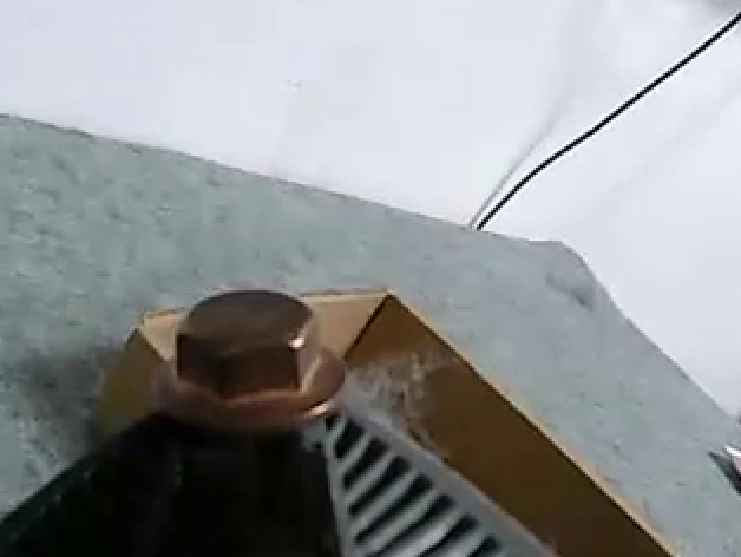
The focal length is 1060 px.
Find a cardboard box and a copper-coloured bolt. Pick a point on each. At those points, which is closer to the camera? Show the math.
Cardboard box: pixel (501, 447), depth ≈ 42.2 cm
Copper-coloured bolt: pixel (253, 369), depth ≈ 11.6 cm
Depths: 11.6 < 42.2
Closer to the camera: copper-coloured bolt
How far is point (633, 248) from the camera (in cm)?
79.3
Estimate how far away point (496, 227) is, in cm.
69.9
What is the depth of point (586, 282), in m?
0.71
